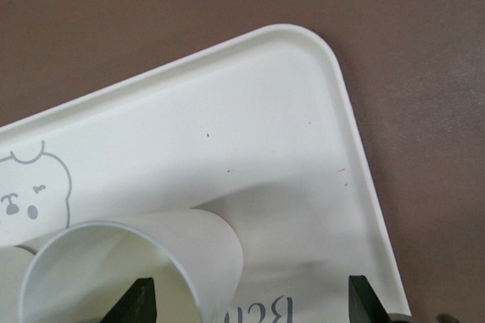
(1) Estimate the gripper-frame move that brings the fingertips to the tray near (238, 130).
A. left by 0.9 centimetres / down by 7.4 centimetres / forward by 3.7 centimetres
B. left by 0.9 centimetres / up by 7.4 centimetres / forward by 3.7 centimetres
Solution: B. left by 0.9 centimetres / up by 7.4 centimetres / forward by 3.7 centimetres
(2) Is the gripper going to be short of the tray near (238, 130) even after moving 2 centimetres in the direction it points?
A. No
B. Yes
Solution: B. Yes
